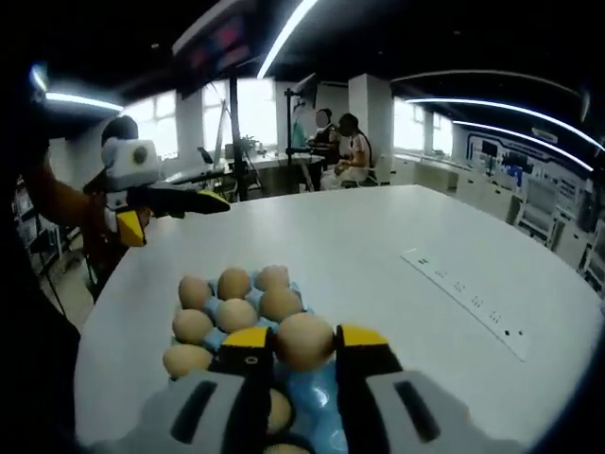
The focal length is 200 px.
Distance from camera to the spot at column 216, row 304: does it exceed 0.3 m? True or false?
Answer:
False
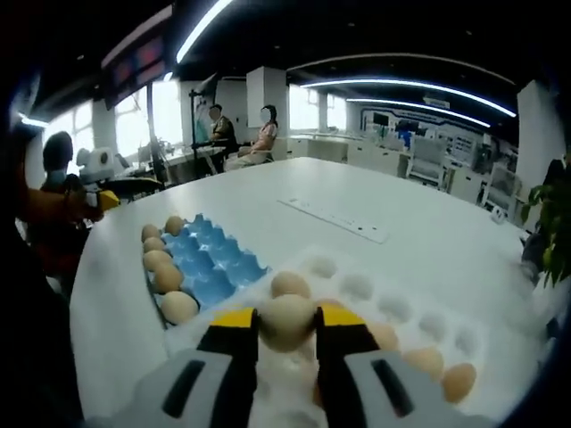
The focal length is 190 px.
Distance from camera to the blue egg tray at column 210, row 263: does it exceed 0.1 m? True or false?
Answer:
True
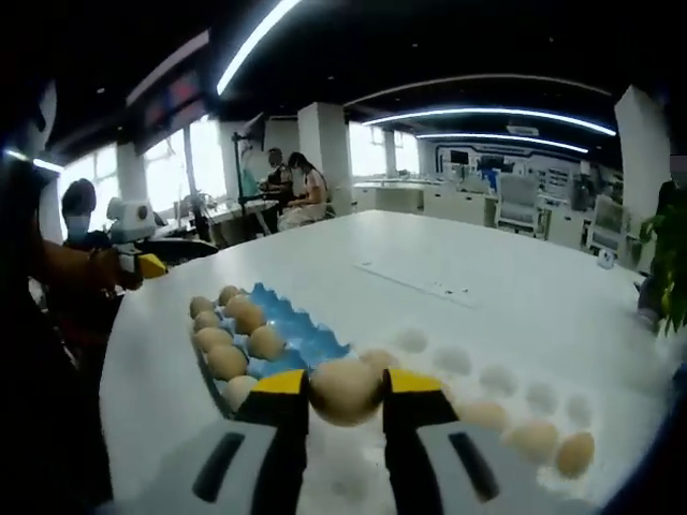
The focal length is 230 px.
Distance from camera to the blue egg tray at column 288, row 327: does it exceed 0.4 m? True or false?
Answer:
False
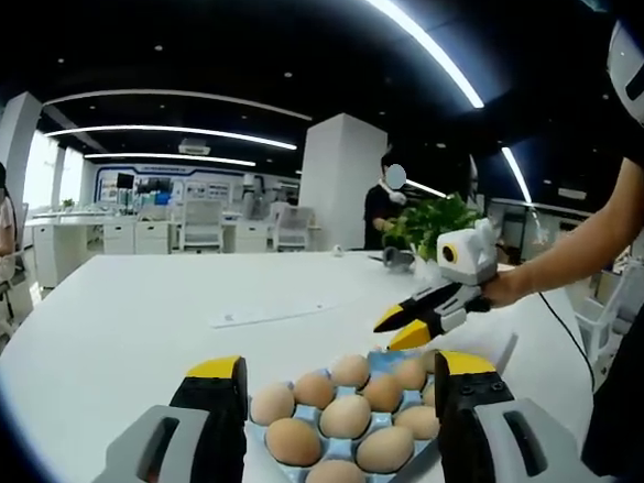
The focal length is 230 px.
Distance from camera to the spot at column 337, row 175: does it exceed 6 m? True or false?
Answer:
False
